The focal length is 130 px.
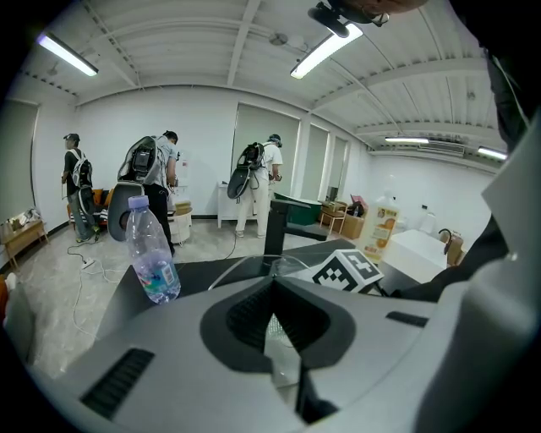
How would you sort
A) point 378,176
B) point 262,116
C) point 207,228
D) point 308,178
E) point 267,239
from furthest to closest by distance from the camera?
point 378,176 → point 308,178 → point 262,116 → point 207,228 → point 267,239

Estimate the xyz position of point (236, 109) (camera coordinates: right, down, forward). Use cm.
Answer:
(-73.7, -215.0, 209.6)

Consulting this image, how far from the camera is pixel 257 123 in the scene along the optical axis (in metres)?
2.428

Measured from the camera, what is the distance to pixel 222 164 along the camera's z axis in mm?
2339

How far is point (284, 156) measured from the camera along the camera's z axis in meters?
2.910

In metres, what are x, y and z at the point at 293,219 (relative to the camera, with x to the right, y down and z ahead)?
(0.451, 0.094, 2.673)

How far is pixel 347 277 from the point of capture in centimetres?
14.1

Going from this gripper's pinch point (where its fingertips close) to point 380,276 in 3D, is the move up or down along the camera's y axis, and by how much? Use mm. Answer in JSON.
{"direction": "down", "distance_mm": 36}

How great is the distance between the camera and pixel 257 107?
2303 mm

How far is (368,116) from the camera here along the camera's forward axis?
2224 mm

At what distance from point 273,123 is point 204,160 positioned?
5.742 feet

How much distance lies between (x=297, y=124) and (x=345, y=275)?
3.568 m

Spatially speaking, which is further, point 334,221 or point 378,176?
point 378,176

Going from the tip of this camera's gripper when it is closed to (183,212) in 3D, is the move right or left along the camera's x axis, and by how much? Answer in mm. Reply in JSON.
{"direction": "left", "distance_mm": 1259}

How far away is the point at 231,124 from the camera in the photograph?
7.106 ft

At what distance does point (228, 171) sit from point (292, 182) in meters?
1.588

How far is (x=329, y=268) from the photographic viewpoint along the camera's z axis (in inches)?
6.53

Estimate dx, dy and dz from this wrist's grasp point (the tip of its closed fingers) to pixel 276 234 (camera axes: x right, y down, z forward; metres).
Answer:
(0.003, -0.003, 0.211)

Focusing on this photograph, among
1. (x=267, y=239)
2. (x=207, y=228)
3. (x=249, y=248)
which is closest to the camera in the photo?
(x=267, y=239)

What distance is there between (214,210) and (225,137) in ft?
4.908

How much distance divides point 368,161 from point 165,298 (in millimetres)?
5713

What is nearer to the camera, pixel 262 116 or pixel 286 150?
pixel 262 116

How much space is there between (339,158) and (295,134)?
1.621m

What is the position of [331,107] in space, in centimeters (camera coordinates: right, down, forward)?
(143.2, -260.0, 236.8)

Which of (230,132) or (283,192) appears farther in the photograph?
(283,192)

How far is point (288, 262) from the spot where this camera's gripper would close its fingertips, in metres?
0.276

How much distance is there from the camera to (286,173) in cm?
307.6
